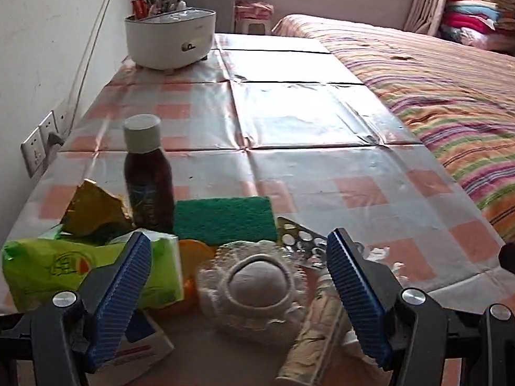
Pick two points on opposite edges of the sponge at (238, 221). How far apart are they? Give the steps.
Physical size ≈ 8.7 cm
Opposite edges: (174, 224), (273, 220)
Size in pixels = √((273 − 174)² + (224 − 220)²) = 99 px
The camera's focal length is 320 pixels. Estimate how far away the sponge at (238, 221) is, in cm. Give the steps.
Distance from the camera = focal length × physical size / size in pixels = 320 × 8.7 / 99 = 28.1 cm
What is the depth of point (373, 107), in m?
0.579
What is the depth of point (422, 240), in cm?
29.5
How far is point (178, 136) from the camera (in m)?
0.451
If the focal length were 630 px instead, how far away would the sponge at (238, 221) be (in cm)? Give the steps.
Distance from the camera = focal length × physical size / size in pixels = 630 × 8.7 / 99 = 55.4 cm
